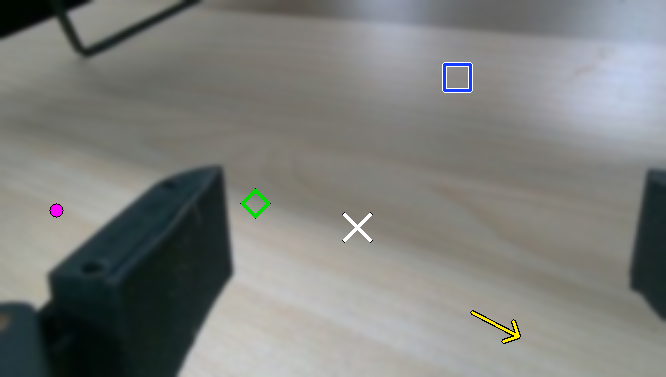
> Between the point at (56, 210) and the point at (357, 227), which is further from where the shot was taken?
the point at (56, 210)
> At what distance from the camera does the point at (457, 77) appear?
about 212 mm
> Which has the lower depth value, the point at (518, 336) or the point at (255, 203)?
the point at (518, 336)
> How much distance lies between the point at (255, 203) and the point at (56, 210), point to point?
about 73 mm
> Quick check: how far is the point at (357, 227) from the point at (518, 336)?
about 58 mm
